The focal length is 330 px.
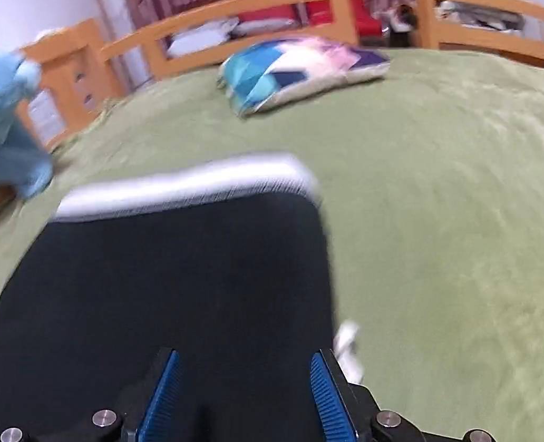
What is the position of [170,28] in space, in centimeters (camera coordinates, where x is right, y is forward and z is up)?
(-31.8, 92.4, 66.6)

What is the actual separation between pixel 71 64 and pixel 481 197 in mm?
1204

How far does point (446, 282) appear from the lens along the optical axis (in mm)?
226

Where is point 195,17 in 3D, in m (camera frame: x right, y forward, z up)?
(-0.226, 0.894, 0.680)

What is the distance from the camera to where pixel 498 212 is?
27.7cm

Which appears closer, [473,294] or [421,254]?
[473,294]

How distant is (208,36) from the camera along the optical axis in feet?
5.625

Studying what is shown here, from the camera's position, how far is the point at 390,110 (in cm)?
51.3

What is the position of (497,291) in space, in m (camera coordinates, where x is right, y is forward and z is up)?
(0.179, 0.207, -0.047)

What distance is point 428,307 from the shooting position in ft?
0.696

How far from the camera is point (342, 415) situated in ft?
0.247

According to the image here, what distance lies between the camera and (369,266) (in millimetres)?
255

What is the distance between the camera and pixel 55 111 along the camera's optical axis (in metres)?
0.860

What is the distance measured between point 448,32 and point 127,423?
1177 mm

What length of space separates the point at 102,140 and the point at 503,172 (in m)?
0.867

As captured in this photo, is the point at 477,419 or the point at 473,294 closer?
the point at 477,419

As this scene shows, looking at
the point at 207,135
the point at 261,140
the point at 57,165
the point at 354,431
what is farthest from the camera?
the point at 57,165

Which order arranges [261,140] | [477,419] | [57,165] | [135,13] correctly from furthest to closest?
1. [135,13]
2. [57,165]
3. [261,140]
4. [477,419]

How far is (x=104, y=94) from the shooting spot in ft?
3.452

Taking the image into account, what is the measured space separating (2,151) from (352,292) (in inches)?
31.14

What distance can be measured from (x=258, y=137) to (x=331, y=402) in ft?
1.517

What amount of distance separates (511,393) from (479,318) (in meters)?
0.062

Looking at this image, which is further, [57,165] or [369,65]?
[57,165]
